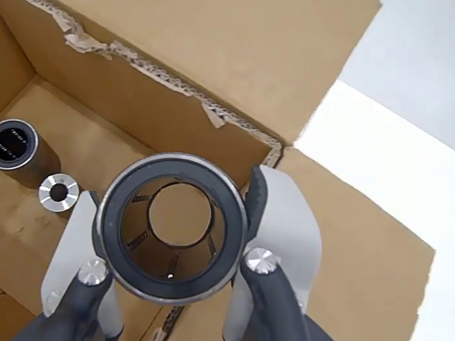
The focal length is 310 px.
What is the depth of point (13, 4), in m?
0.255
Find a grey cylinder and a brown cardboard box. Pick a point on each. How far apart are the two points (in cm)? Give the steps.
Grey cylinder: at (12, 147), depth: about 31.1 cm
Brown cardboard box: at (114, 11), depth: about 22.1 cm
Difference in the image plane: about 14.8 cm
Depth difference = 31.1 - 22.1 = 9.0 cm
Straight-line distance = sqrt(difference in the image plane^2 + depth difference^2) = sqrt(14.8^2 + 9.0^2) = 17.3 cm
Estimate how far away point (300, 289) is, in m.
0.090
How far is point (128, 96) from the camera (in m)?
0.279
